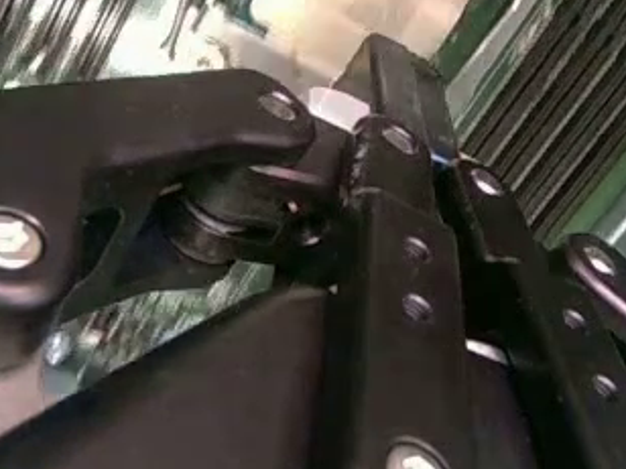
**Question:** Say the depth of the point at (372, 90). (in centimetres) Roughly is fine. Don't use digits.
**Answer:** Fourteen centimetres.

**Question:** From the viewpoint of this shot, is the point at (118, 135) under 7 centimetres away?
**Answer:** No.

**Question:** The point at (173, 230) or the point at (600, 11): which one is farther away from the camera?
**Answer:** The point at (600, 11).

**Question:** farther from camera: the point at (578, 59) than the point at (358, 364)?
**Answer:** Yes.

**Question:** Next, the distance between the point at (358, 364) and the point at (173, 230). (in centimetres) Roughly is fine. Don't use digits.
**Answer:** Four centimetres.

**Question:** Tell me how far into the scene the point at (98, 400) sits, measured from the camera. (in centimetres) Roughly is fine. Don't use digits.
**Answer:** Seven centimetres.

